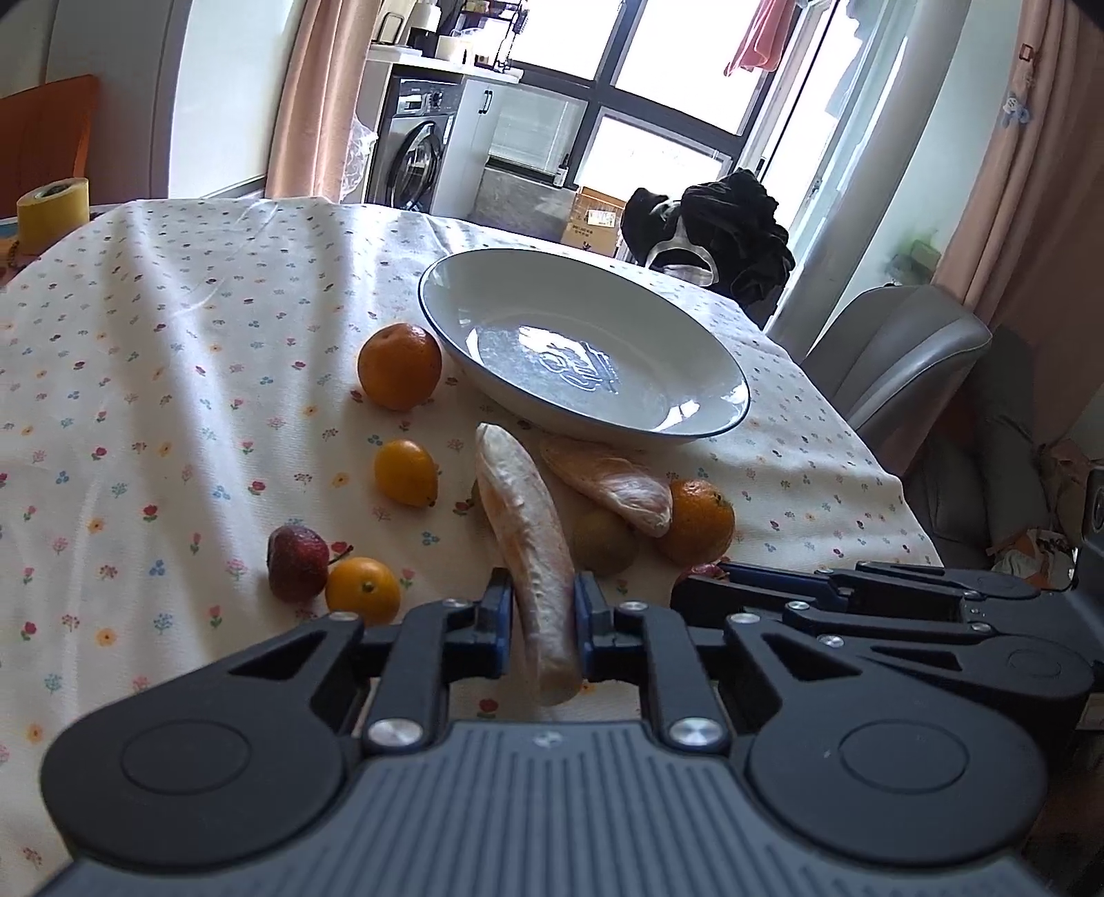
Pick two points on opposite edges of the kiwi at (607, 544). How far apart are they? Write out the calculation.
Physical size ≈ 2.8 cm
Edge pixels: (572, 531), (635, 556)
Size in pixels = √((635 − 572)² + (556 − 531)²) = 68 px
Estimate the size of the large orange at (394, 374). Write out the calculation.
Physical size ≈ 4.1 cm
Edge pixels: (379, 405), (418, 327)
Size in pixels = √((418 − 379)² + (405 − 327)²) = 87 px
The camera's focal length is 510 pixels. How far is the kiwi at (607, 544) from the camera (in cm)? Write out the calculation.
Depth = focal length × physical size / size in pixels = 510 × 2.8 / 68 = 21.0 cm
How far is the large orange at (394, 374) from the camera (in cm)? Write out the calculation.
Depth = focal length × physical size / size in pixels = 510 × 4.1 / 87 = 24.0 cm
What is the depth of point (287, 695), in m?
0.062
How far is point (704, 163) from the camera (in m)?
2.362
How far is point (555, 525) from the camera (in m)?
0.146
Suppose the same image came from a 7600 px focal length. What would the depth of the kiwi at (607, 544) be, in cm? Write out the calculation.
Depth = focal length × physical size / size in pixels = 7600 × 2.8 / 68 = 312.9 cm
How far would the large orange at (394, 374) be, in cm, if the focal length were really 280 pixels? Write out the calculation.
Depth = focal length × physical size / size in pixels = 280 × 4.1 / 87 = 13.2 cm
